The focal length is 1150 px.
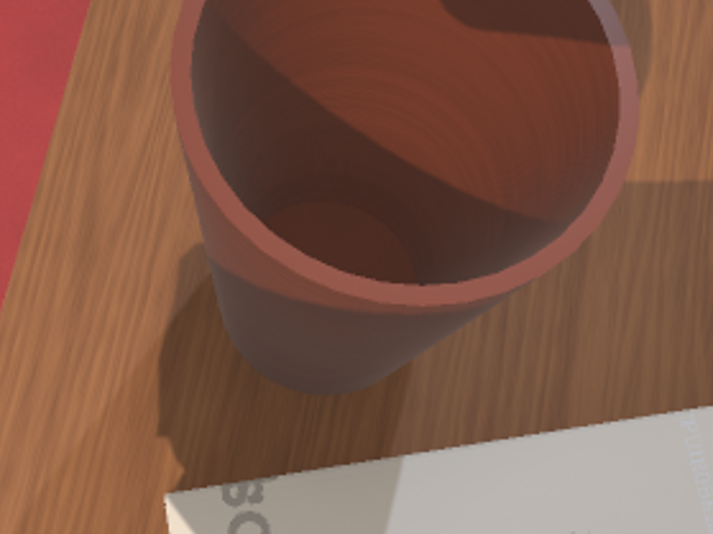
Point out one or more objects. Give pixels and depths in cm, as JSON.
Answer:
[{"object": "cup", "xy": [392, 118], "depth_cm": 24.0}]

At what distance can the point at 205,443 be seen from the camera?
256 millimetres

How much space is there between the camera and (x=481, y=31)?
206mm

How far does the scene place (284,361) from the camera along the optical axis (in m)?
0.231

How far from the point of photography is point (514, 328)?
0.276 metres

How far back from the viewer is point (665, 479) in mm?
255
